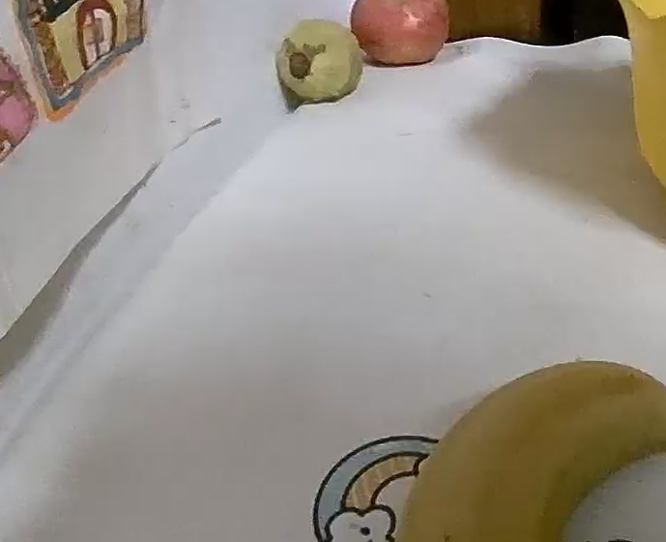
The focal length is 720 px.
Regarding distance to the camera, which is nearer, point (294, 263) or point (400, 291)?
point (400, 291)

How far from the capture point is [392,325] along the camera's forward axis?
245 mm

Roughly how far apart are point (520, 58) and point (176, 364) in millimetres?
338

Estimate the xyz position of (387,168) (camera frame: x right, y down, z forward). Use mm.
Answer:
(25, -50, 348)

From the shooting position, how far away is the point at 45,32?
23.5cm

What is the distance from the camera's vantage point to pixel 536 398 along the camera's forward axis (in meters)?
0.161

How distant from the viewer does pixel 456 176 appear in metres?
0.333

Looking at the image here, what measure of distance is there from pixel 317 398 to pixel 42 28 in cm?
16.4

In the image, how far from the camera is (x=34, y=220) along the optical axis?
240mm

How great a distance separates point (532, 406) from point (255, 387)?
100 mm

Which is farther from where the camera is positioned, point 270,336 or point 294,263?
point 294,263

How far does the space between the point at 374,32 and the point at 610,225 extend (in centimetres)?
24.7

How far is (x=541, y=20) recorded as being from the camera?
0.519 meters

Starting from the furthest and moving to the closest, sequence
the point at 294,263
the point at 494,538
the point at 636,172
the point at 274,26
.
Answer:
1. the point at 274,26
2. the point at 636,172
3. the point at 294,263
4. the point at 494,538

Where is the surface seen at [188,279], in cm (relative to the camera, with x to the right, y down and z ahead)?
(-5.9, 0.2, 29.0)

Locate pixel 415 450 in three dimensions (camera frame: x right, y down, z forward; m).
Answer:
(0.023, 0.050, 0.196)

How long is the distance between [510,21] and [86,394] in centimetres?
41.9

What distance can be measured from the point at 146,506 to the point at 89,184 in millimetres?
130

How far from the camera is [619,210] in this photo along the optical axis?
0.952 ft

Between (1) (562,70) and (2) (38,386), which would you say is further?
(1) (562,70)

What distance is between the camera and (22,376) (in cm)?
23.3

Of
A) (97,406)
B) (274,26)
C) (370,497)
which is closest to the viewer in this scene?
(370,497)

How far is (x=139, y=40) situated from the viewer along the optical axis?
290mm
